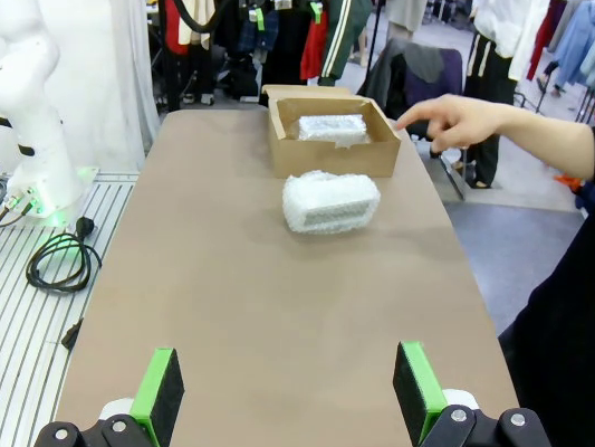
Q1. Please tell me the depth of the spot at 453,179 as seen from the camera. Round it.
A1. around 251 cm

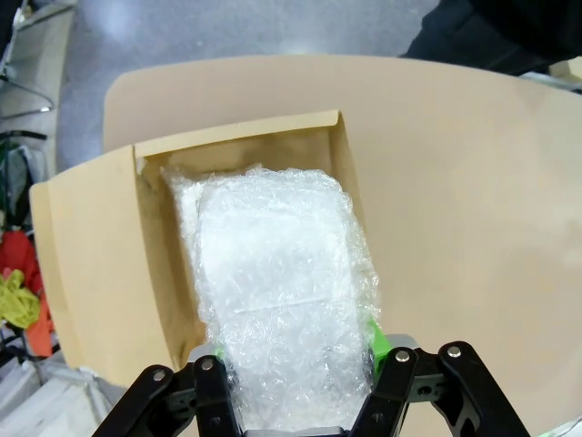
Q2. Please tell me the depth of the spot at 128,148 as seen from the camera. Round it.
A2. around 26 cm

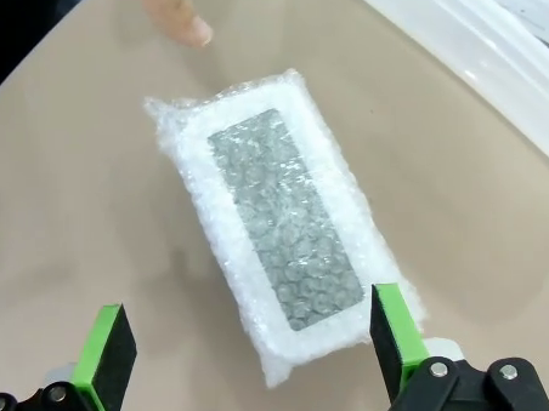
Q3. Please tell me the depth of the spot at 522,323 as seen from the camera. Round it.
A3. around 27 cm

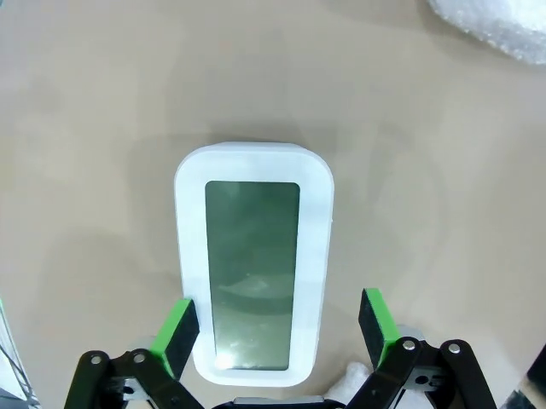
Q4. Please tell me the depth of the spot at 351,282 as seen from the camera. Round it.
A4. around 20 cm

